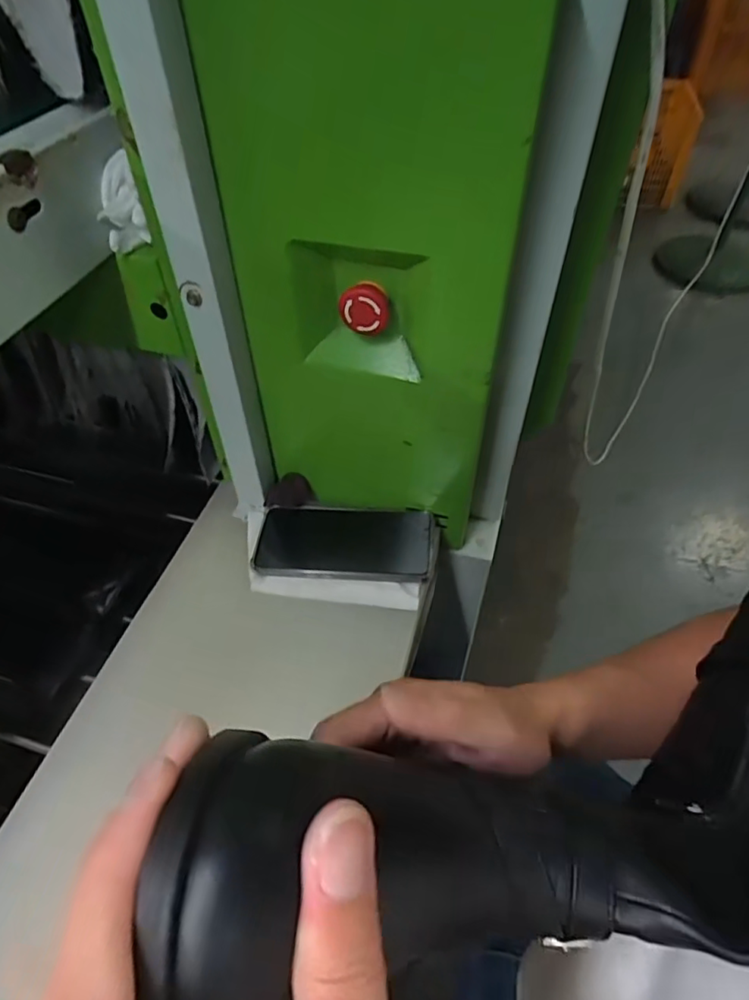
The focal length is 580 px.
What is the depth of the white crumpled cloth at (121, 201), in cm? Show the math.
Edge pixels: (108, 158), (136, 249)
Actual size ≈ 6.9 cm
Apparent size = sqrt((136 - 108)^2 + (249 - 158)^2) = 95 px
Distance from the camera = focal length * actual size / apparent size = 580 * 6.9 / 95 = 42.1 cm
